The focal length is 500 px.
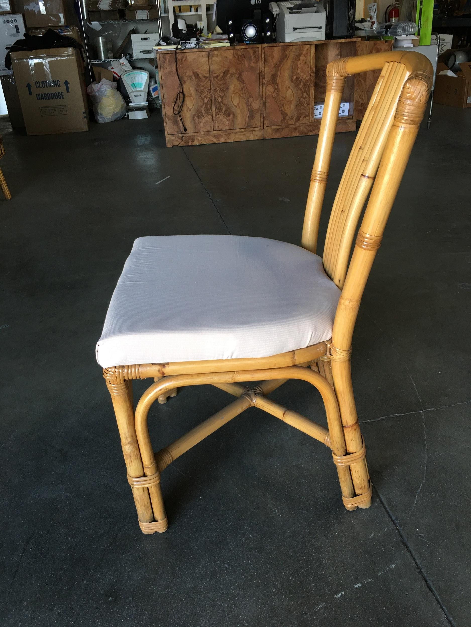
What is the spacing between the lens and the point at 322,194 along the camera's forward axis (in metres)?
1.09

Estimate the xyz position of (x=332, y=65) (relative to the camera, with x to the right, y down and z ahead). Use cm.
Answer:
(19, -49, 98)

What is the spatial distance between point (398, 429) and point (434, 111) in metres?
4.69

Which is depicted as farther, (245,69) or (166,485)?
(245,69)

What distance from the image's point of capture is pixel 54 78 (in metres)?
4.70

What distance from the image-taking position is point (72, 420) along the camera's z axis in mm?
1312

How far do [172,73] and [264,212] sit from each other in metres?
2.01

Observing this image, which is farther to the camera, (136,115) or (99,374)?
(136,115)

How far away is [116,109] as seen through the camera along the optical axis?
5.24 meters

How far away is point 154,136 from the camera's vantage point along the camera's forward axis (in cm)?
454

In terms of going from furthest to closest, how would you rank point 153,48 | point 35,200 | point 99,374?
point 153,48
point 35,200
point 99,374

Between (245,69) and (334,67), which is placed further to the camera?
(245,69)

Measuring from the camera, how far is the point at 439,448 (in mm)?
1153

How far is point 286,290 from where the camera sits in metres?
0.90

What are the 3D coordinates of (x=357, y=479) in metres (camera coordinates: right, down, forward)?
(0.25, 0.33, 0.99)

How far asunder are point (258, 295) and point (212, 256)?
190 mm

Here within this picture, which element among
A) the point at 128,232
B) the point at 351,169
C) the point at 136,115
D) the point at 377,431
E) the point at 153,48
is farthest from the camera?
the point at 136,115

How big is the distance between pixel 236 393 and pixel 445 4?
7.14 metres

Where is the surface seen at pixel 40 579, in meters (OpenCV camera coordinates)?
(-0.36, 0.49, 0.91)

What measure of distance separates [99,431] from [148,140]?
3.69 m

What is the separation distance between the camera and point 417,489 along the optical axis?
1.05 metres

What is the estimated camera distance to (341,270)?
97cm

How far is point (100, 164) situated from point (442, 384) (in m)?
3.20
